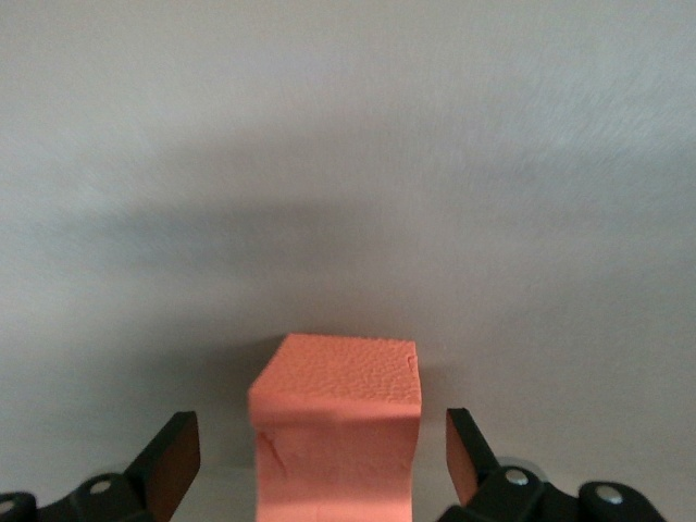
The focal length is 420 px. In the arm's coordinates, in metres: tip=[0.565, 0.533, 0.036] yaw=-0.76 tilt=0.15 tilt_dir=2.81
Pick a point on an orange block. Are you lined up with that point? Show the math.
Orange block: at (335, 430)
Spot straight below the gripper: (323, 415)
Offset right in the picture ~ 0.008 m
Offset up in the picture ~ 0.008 m (as if seen from straight overhead; perspective puts the point's pixel below the landing spot)
Picture right, in the arm's axes = (cos(yaw), sin(yaw)) = (cos(-0.76), sin(-0.76)) = (0.725, -0.689)
Picture up, in the arm's axes = (-sin(yaw), cos(yaw)) = (0.689, 0.725)
Move = offset right * picture right + offset up * picture up = 0.008 * (0.725, -0.689) + 0.008 * (0.689, 0.725) = (0.011, 0.000) m
Goal = tip + move = (0.565, 0.533) + (0.011, 0.000) = (0.576, 0.533) m
Distance to move = sqrt(0.011**2 + 0.000**2) = 0.011 m
Lined up (within 0.02 m)? 0.011 < 0.02, so yes
